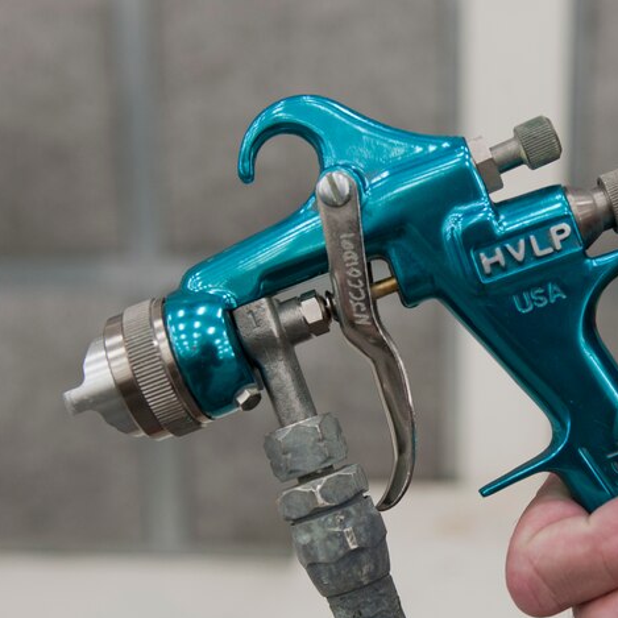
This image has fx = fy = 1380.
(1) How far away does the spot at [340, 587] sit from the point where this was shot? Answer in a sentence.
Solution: The spot at [340, 587] sits about 38.8 centimetres away.
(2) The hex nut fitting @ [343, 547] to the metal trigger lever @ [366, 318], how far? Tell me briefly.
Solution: 6.6 centimetres
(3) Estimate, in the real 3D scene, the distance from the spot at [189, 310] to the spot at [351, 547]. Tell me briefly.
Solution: Roughly 8.3 centimetres.
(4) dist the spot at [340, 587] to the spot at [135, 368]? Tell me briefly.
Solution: Close to 8.6 centimetres.
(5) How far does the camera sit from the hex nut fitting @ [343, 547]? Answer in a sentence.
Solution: Its depth is about 38.6 centimetres.
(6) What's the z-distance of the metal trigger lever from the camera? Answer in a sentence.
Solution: It's 39.9 centimetres away.
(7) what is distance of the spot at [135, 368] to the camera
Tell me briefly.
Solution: Approximately 39.4 centimetres.
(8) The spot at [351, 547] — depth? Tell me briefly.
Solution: Roughly 38.6 centimetres.
